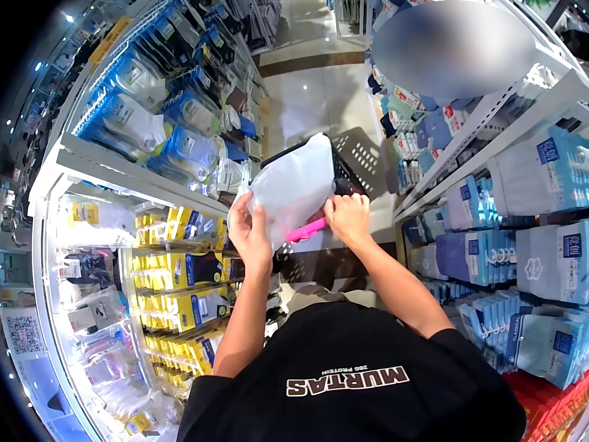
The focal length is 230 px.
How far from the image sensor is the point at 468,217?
433 millimetres

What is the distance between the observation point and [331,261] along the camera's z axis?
1599mm

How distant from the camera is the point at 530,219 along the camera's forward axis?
1.180 ft

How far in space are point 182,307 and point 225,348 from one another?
24.6 centimetres

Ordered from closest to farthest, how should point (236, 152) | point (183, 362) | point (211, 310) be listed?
point (183, 362) < point (211, 310) < point (236, 152)

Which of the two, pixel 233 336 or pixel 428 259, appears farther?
pixel 428 259

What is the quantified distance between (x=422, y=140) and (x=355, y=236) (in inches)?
26.58

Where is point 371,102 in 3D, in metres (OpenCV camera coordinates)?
(0.617, -1.034, 1.669)

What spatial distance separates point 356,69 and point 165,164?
1.97 metres

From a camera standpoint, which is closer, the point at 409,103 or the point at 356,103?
the point at 409,103

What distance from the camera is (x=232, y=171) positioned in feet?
3.02

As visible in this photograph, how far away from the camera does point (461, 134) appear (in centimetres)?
43.3

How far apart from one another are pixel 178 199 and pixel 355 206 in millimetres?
518

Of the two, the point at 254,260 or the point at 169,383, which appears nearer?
the point at 254,260

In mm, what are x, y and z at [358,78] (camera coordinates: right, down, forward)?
(554, -1386, 1797)

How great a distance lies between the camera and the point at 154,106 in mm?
561

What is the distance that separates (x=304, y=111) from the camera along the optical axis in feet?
6.27

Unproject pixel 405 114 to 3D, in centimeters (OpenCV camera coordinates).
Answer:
(49.5, -51.3, 87.6)

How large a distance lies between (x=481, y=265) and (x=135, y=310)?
97.4 centimetres

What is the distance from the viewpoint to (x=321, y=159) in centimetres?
58.9

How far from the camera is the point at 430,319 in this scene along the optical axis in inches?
12.21

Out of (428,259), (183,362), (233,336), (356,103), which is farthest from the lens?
(356,103)

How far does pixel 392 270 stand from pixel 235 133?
96.1 centimetres
